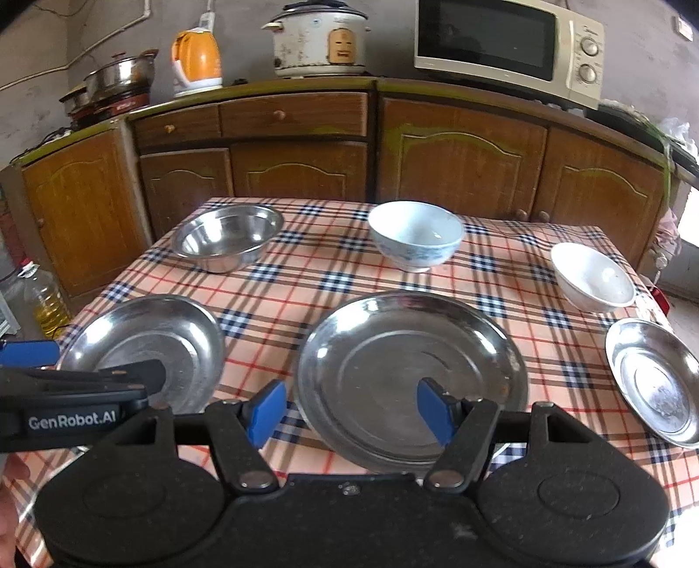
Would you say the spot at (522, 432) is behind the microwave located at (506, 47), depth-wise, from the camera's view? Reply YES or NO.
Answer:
NO
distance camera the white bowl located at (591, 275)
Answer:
41.8 centimetres
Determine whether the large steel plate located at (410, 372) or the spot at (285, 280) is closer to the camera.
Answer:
the large steel plate located at (410, 372)
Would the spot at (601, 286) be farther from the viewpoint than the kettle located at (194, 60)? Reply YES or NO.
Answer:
NO
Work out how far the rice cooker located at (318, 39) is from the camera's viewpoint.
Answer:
64.0 centimetres
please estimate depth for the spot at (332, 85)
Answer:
59.6 centimetres
